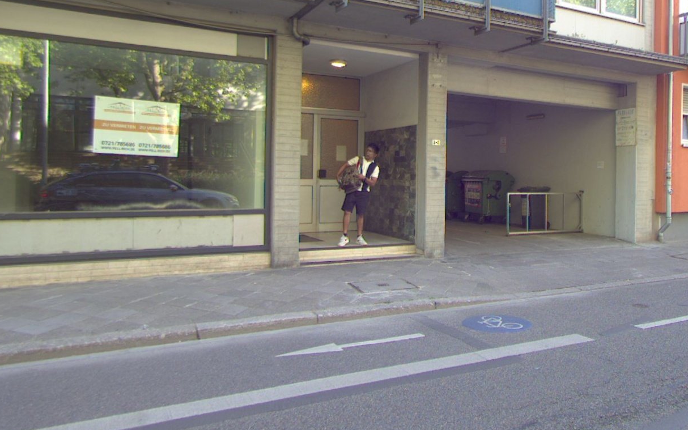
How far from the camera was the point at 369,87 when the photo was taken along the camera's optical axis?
11.2 m

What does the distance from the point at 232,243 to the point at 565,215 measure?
8759mm

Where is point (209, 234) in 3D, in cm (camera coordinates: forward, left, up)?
(822, 184, -24)

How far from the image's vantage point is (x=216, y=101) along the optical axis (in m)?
12.0

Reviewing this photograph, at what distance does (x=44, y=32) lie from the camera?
7266mm

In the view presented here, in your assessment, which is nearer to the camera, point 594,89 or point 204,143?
point 594,89

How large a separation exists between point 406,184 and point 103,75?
298 inches

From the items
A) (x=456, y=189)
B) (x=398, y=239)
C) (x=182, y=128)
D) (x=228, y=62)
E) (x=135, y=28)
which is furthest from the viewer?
(x=182, y=128)

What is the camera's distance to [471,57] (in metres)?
9.71

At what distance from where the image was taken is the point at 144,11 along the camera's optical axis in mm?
7662

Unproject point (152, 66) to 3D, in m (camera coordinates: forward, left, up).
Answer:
(9.22, 3.00, 2.28)

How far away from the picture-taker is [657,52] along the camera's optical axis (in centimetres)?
996

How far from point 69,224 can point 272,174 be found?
258 cm

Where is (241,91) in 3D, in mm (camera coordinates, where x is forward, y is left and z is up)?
(9496, 1678, 1982)

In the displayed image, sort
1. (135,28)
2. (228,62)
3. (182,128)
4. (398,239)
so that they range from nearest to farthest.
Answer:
(135,28) → (228,62) → (398,239) → (182,128)

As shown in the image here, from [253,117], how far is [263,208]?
144 centimetres

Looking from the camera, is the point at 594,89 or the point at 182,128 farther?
the point at 182,128

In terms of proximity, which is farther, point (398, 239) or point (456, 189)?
point (456, 189)

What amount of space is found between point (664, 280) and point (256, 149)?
6477mm

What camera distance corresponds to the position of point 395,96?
399 inches

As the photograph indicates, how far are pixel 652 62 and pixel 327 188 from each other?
6986 mm

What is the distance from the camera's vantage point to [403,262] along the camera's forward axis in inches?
341

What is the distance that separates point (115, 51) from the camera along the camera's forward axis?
8107 mm
